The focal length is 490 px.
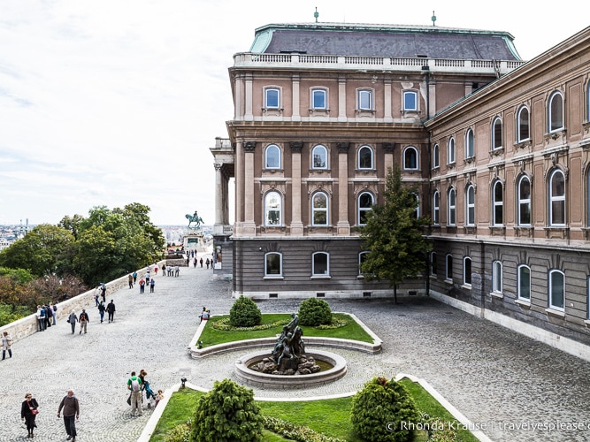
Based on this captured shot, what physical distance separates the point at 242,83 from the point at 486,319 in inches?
889

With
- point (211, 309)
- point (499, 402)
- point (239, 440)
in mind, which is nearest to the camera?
point (239, 440)

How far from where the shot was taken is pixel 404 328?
84.5 feet

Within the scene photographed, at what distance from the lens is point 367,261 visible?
31557mm

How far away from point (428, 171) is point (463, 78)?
7.53m

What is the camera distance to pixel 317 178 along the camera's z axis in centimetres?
3599

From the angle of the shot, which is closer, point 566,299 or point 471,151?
point 566,299

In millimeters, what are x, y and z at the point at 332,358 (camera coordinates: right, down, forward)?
(1459, 5406, 19316)

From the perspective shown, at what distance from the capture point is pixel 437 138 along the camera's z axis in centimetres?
3497

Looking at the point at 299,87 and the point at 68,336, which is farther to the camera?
the point at 299,87

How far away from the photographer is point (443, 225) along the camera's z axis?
33.8 metres

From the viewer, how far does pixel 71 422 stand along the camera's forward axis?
43.8ft

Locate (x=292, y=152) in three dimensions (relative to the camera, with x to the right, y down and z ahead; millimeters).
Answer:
(-197, -4991, 35719)

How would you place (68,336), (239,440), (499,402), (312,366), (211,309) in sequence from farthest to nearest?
(211,309)
(68,336)
(312,366)
(499,402)
(239,440)

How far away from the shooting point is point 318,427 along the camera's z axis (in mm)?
13306

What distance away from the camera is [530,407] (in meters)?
14.9

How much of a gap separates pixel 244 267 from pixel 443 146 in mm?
16363

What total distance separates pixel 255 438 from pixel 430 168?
2881 cm

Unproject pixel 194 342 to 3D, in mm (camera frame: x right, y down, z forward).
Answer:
(-4612, 5558, 22385)

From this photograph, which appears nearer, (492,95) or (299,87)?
(492,95)

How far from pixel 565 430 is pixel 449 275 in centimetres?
2020

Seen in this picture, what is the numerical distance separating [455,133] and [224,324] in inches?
750

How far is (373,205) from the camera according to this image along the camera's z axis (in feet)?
106
